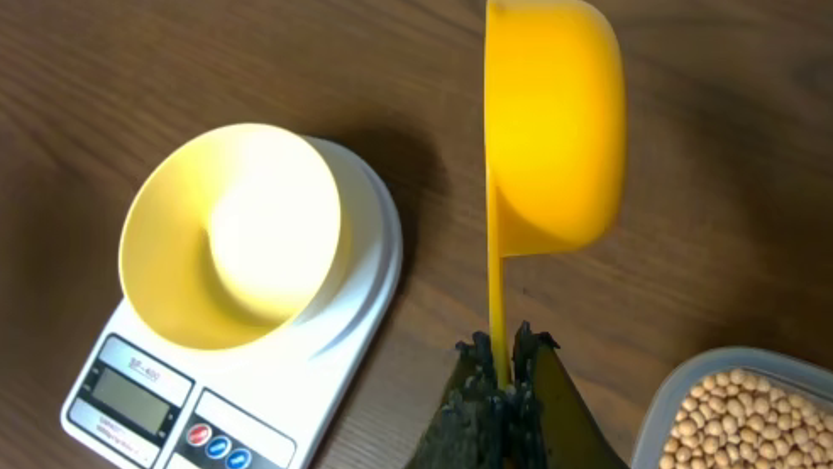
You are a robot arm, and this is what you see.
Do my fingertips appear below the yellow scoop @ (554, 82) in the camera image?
yes

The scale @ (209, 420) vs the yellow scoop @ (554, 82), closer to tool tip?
the yellow scoop

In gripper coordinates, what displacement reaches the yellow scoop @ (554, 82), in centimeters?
1.2 cm right; 4.6 cm up; 3.4 cm forward

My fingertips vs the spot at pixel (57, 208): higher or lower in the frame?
lower

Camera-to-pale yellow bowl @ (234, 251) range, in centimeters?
31.7 cm

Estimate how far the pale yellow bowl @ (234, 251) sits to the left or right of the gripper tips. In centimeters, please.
15.0 cm left

